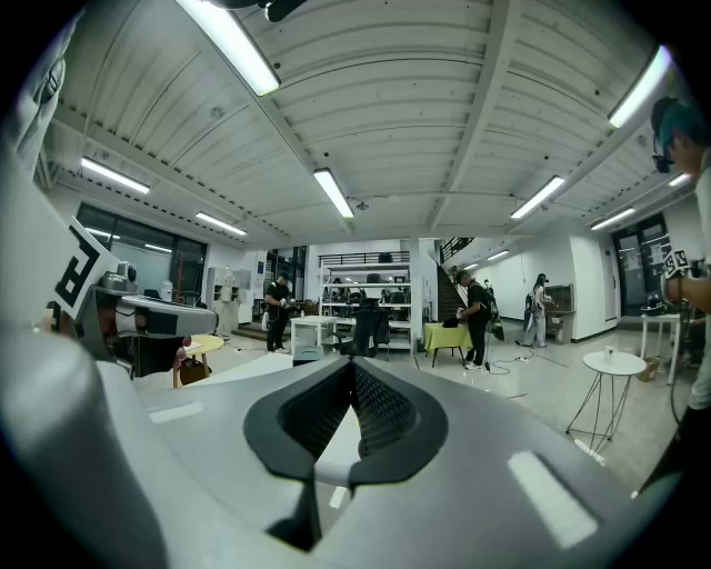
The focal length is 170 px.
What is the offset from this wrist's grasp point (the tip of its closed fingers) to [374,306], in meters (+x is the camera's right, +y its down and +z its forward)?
(0.269, 0.305, 2.040)

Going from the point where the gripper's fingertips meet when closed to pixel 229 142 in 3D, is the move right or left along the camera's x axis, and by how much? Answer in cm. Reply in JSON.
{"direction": "left", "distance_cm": 148.6}

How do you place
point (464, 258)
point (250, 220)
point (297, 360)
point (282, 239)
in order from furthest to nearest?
1. point (464, 258)
2. point (282, 239)
3. point (250, 220)
4. point (297, 360)

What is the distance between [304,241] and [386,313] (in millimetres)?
3214

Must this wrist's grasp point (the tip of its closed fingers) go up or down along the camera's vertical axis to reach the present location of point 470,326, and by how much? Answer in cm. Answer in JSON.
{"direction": "down", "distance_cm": 70.0}

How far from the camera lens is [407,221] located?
3.64m

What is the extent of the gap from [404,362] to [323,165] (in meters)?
3.34

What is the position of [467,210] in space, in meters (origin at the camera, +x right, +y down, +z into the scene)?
(2.289, -1.385, 2.914)

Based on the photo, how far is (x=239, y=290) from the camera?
14.499ft

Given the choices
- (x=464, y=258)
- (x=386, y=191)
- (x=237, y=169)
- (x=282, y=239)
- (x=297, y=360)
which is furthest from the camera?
(x=464, y=258)

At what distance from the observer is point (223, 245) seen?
14.210 ft

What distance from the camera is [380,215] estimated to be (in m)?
3.41

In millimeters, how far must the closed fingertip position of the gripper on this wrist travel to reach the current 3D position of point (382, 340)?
2640

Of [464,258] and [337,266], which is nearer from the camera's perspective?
[337,266]

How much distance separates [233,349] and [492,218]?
626.5cm

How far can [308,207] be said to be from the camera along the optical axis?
301.3 centimetres

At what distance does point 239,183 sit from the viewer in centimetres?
217.3

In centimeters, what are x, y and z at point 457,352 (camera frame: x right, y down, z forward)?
(206.1, 149.7, 291.5)

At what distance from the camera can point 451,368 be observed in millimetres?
2268

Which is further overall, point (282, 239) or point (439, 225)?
point (282, 239)

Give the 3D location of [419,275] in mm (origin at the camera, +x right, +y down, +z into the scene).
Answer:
(1454, -80, 3635)

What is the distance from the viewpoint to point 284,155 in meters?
1.75

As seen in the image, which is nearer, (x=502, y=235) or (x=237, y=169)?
(x=237, y=169)

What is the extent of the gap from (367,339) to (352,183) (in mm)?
2300

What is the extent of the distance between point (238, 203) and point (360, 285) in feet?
9.75

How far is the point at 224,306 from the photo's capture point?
12.882ft

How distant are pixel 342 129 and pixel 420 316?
347.4 centimetres
